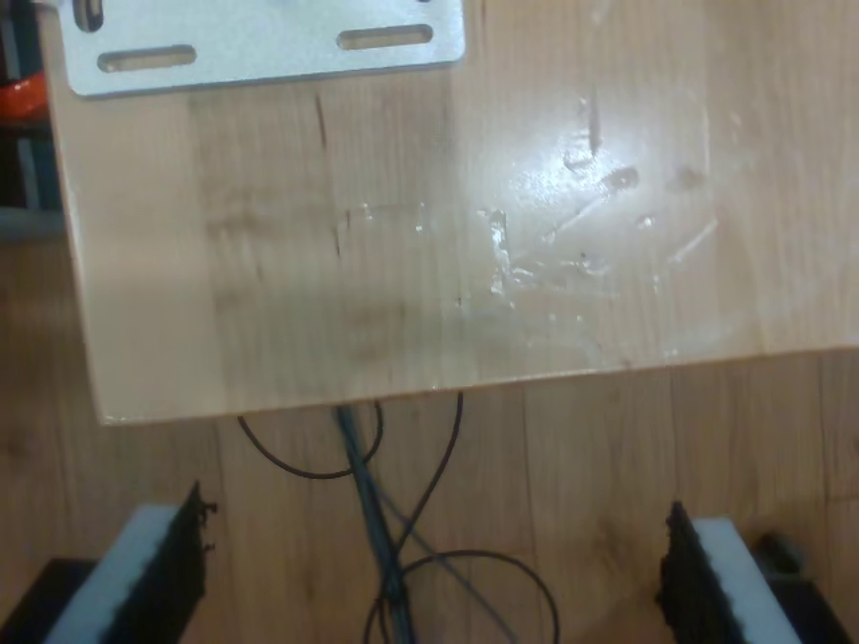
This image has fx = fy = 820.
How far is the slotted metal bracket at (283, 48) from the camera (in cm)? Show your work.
Actual size ≈ 12.8 cm
Edge pixels: (63, 48), (465, 48)
Apparent size = 465 − 63 = 402 px
Depth = focal length × actual size / apparent size = 820 × 12.8 / 402 = 26.1 cm
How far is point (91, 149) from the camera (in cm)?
27.0
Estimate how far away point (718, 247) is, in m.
0.290
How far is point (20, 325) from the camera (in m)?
0.936
